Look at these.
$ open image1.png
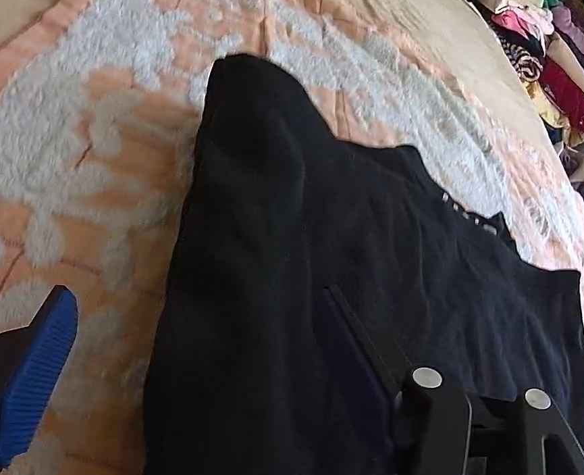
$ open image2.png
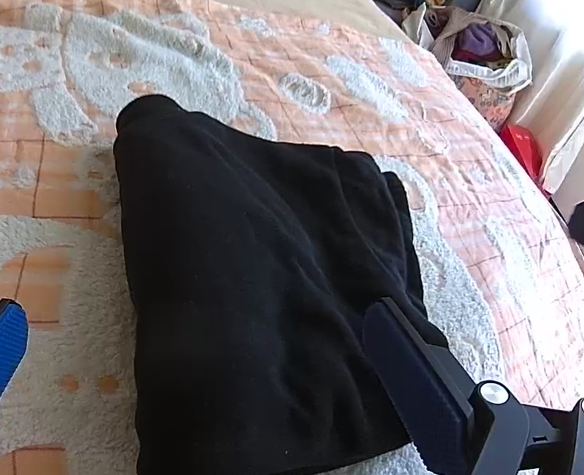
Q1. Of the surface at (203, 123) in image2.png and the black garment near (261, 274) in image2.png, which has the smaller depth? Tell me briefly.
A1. It's the black garment near (261, 274) in image2.png.

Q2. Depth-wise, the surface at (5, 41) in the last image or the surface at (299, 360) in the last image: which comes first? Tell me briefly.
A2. Closer: the surface at (299, 360) in the last image

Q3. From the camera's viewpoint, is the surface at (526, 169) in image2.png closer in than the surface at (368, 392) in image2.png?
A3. no

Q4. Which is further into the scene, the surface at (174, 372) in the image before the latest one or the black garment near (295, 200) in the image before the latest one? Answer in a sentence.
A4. The black garment near (295, 200) in the image before the latest one lies farther out.

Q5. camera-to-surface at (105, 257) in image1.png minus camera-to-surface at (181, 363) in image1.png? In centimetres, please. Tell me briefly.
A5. It's 3.0 centimeters deeper.

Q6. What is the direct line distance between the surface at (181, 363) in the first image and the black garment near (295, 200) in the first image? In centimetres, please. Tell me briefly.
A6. roughly 8.7 centimeters

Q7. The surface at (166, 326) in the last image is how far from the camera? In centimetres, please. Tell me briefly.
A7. About 17.7 centimeters.

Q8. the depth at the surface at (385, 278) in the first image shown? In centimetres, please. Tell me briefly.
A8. Roughly 21.0 centimeters from the viewpoint.

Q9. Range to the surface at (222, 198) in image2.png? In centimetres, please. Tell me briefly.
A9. I'd estimate 22.5 centimeters.

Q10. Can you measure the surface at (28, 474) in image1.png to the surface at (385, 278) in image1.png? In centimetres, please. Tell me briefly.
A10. The distance is about 18.0 centimeters.

